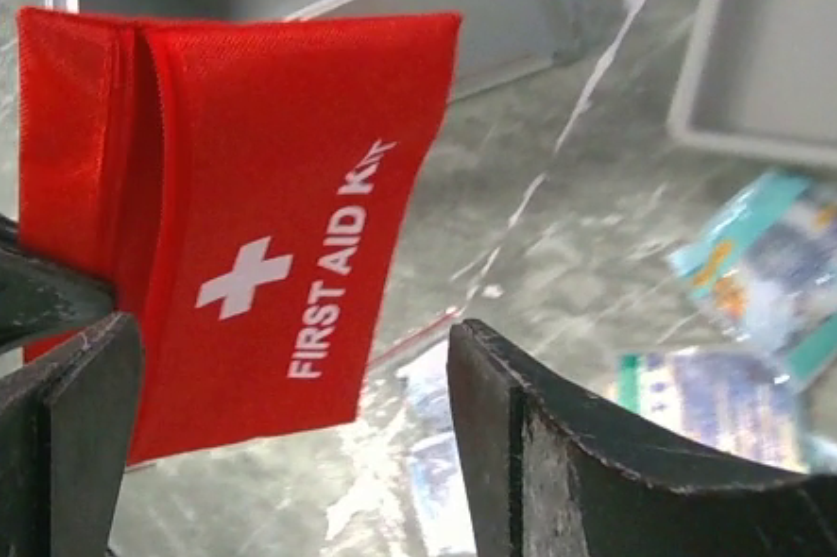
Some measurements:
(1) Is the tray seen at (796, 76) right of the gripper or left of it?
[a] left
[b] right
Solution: [b]
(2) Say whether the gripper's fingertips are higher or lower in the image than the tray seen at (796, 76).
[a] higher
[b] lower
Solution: [b]
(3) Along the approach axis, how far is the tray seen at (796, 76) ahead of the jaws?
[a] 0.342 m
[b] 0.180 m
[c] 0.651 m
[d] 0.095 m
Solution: [b]
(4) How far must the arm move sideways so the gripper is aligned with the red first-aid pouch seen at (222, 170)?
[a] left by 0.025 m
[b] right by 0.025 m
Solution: [a]
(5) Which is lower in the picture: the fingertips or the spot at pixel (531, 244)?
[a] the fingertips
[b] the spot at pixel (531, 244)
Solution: [a]
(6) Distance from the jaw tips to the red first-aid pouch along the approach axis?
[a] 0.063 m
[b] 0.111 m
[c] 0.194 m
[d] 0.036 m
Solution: [a]
